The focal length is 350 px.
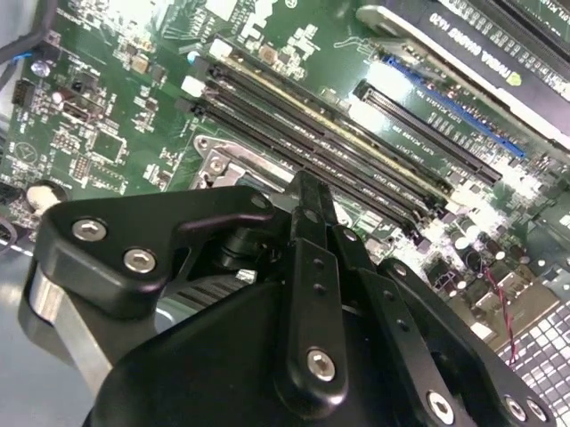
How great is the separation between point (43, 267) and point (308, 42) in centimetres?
15.0

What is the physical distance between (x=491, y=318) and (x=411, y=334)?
0.597 feet

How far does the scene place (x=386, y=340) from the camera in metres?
0.077

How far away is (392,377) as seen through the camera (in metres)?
0.071

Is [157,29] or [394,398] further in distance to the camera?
[157,29]

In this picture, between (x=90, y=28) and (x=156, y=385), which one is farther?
(x=90, y=28)

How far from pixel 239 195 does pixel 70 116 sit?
0.455 feet

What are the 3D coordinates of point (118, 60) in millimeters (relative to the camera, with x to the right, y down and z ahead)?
(-84, -77, 177)

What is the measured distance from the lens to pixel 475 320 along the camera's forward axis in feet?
0.710

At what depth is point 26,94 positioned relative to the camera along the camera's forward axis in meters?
0.182

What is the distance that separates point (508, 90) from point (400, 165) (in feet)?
0.283

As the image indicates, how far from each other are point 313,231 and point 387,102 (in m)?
0.095

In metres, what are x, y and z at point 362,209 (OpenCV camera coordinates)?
(0.047, -0.001, 0.212)

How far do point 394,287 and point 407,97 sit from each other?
12.0cm

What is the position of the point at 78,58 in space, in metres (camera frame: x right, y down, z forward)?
(-0.104, -0.078, 0.177)

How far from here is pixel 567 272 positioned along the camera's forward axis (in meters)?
0.196

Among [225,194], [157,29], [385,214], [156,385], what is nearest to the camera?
[156,385]

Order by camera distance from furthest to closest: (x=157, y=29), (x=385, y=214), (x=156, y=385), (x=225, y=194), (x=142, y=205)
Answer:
(x=385, y=214) > (x=157, y=29) > (x=225, y=194) > (x=142, y=205) > (x=156, y=385)

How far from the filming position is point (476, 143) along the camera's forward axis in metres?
0.192

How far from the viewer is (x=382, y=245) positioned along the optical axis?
22.2 centimetres

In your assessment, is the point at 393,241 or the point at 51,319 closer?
the point at 51,319

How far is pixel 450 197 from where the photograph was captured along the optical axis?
0.185 m

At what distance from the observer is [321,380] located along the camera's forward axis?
60mm
